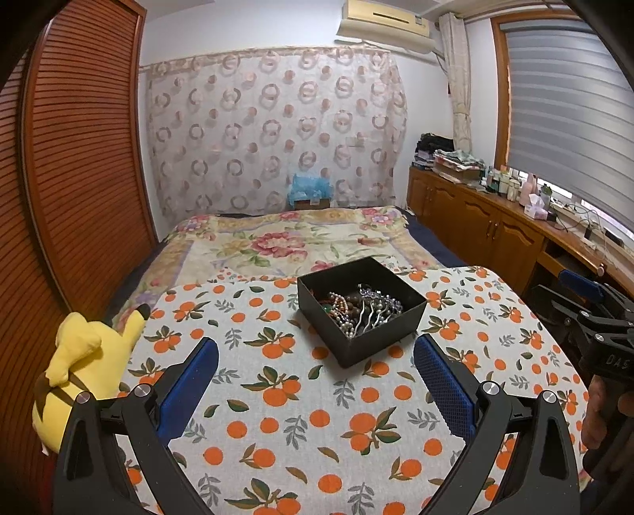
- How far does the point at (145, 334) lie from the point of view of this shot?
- The point at (145, 334) sits about 298 millimetres away.
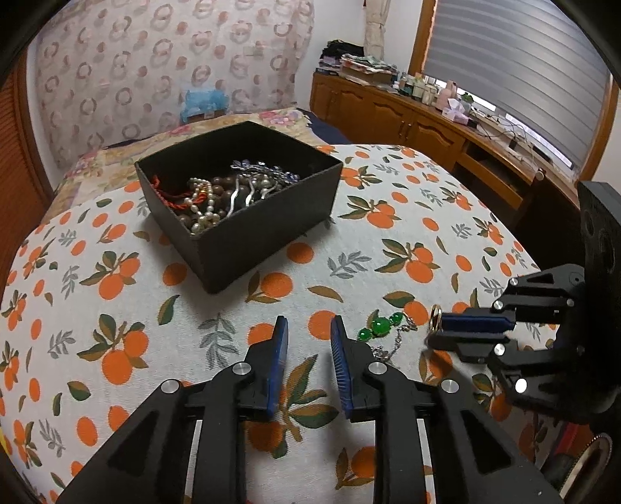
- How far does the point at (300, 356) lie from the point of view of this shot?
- The point at (300, 356) sits about 134 millimetres away.
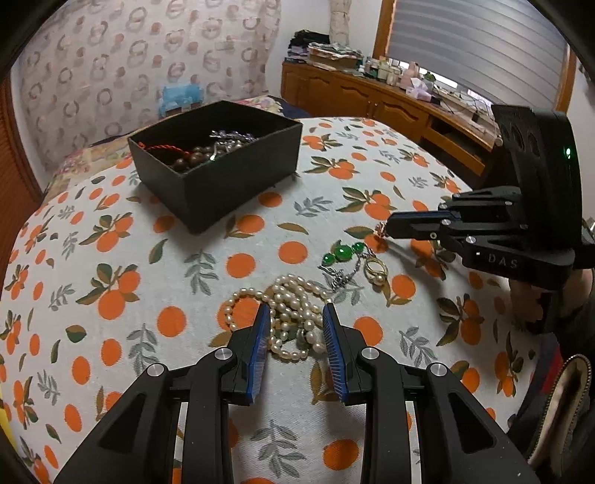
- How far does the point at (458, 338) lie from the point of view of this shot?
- The point at (458, 338) sits about 136 millimetres away.
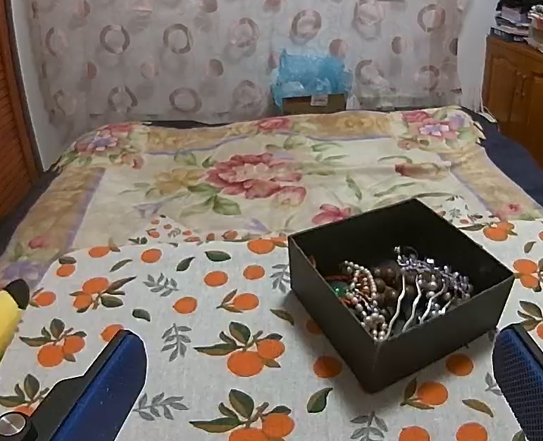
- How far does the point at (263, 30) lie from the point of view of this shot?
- The point at (263, 30) sits about 1966 millimetres away.
